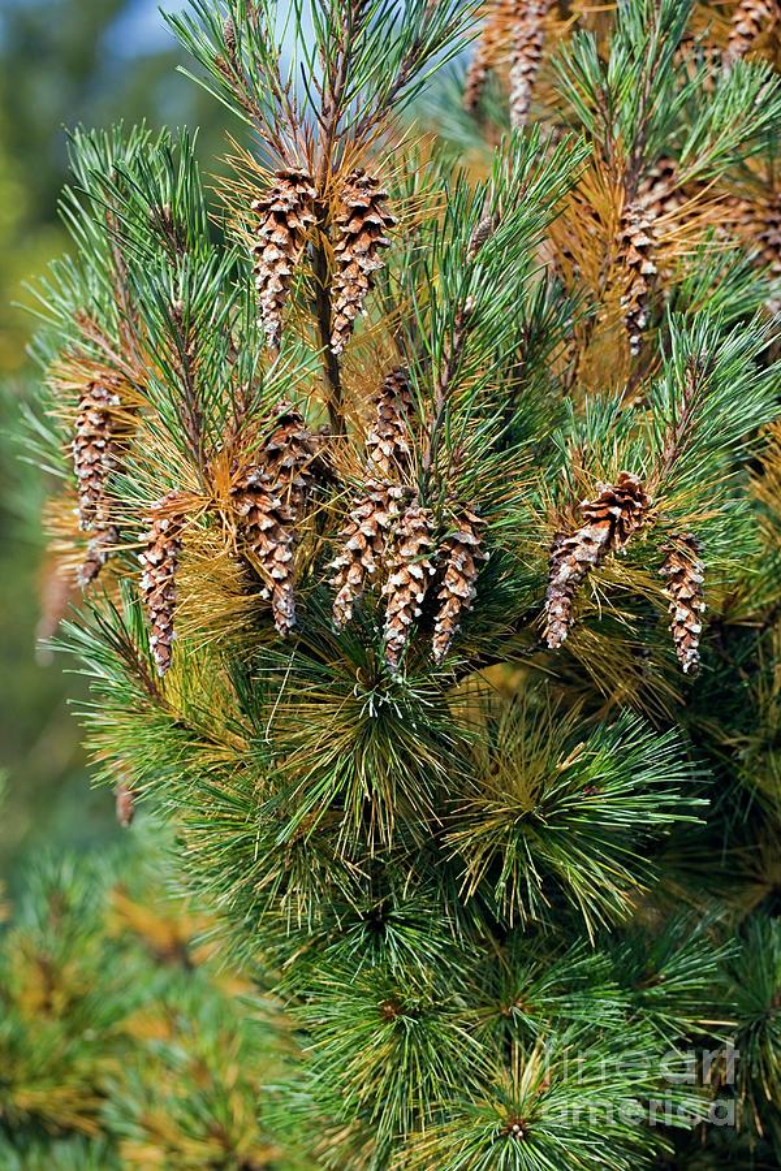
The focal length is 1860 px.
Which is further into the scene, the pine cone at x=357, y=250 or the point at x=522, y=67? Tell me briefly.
That would be the point at x=522, y=67.
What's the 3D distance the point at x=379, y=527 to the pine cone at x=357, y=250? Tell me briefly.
6.6 inches or so.
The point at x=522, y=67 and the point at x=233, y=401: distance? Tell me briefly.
Estimated: 16.5 inches.
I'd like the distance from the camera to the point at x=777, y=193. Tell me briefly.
It's about 57.5 inches away.
